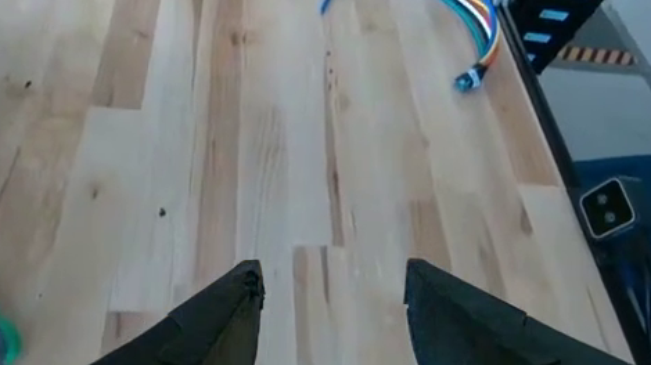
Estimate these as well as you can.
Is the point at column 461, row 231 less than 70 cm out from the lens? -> yes
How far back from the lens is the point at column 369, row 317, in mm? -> 335 mm or so.
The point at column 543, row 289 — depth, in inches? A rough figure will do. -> About 15 in.
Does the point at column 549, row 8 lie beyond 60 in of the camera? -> no
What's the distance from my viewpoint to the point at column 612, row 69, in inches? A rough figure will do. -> Estimated at 76 in.
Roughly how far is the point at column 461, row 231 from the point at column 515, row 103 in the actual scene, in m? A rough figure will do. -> It's about 0.19 m.
